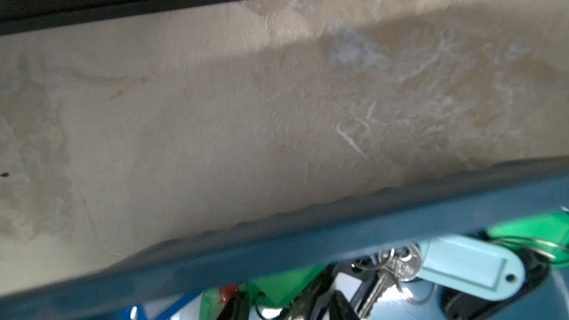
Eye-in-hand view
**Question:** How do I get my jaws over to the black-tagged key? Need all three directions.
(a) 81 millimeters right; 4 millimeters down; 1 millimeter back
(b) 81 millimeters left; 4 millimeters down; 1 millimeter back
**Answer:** a

